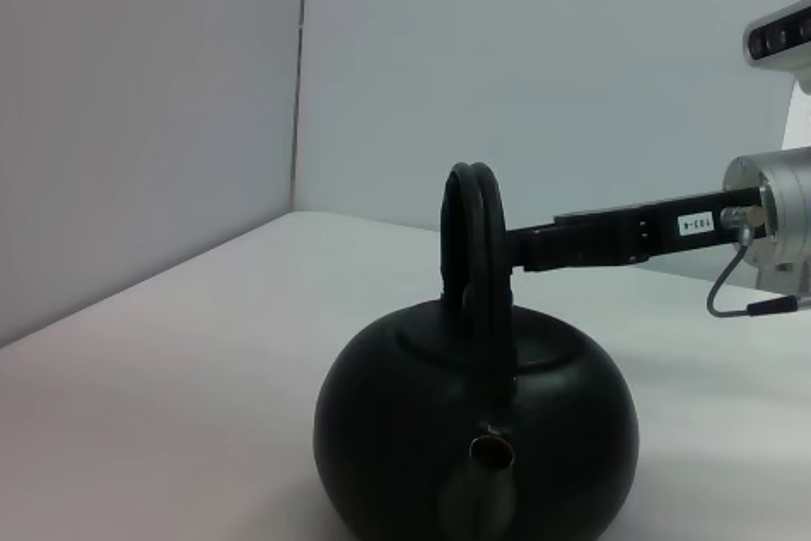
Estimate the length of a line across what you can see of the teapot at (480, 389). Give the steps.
True span: about 11.8 cm
Edges: (372, 323), (631, 482)
Span in the image = sqrt((631 - 372)^2 + (482 - 323)^2) = 304 px
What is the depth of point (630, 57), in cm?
79.0
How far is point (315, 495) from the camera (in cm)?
45.3
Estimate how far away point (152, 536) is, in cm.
41.4
